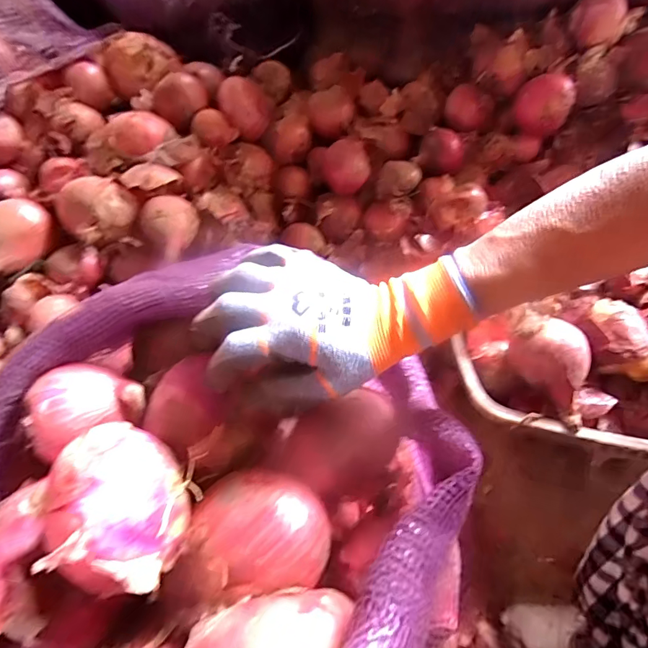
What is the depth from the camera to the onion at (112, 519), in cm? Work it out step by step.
Edge pixels: (113, 421), (113, 596)
Actual size across the line of sight ≈ 9.6 cm
Size in pixels = 596 - 421 = 175 px
Focal length ≈ 430 px
Distance from the camera = focal length × actual size / size in pixels = 430 × 9.6 / 175 = 23.6 cm
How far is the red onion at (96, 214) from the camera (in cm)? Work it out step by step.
Edge pixels: (54, 209), (139, 209)
Actual size across the line of sight ≈ 11.7 cm
Size in pixels = 139 - 54 = 85 px
Distance from the camera = focal length × actual size / size in pixels = 430 × 11.7 / 85 = 59.2 cm
